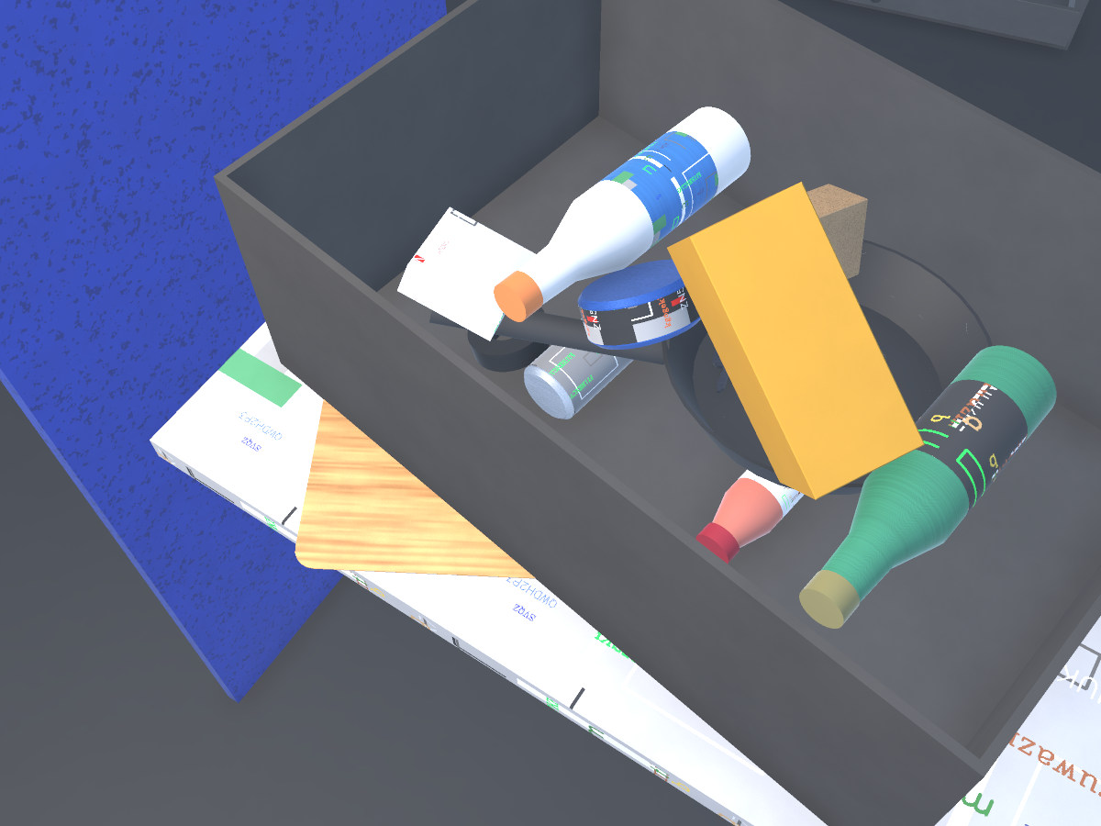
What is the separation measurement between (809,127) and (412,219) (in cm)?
33.5

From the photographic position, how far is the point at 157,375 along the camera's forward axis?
4.006ft

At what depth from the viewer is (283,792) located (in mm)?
1685

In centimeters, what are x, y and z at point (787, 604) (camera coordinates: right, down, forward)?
(17.3, 13.9, 86.2)

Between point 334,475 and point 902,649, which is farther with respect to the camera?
point 334,475

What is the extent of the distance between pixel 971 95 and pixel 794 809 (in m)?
1.999

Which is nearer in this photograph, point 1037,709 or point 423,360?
point 423,360

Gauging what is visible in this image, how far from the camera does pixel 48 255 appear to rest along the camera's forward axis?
1014mm

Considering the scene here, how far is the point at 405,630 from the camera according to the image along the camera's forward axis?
181.4 cm

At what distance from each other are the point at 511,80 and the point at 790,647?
0.562 meters

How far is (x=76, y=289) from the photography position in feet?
3.485

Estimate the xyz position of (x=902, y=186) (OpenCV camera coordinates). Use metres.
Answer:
(0.273, -0.175, 0.919)

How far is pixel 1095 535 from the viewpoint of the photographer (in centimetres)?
88.8

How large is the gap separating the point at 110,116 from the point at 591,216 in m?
0.455

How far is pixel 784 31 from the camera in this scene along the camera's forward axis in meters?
0.901

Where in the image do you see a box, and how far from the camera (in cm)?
(796, 344), 69.3 cm

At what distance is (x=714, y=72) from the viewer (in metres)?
0.985

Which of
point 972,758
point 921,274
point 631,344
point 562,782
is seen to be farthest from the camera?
point 562,782
